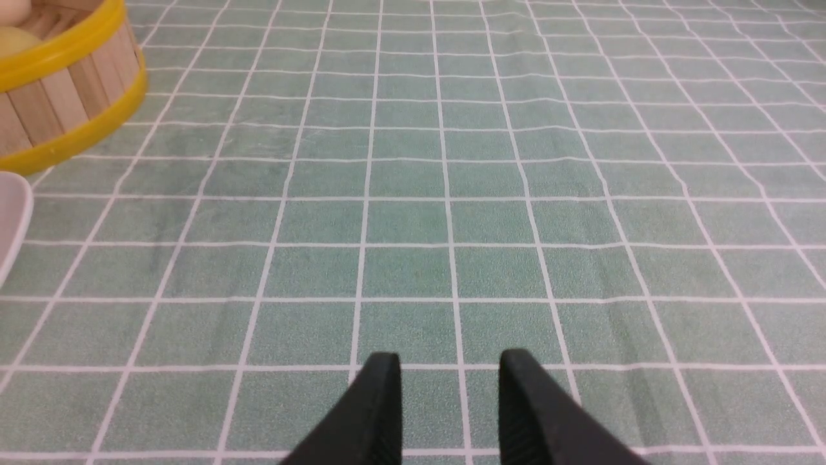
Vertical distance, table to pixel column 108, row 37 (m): 0.054
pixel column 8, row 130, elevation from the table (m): 0.030
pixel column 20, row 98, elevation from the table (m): 0.046
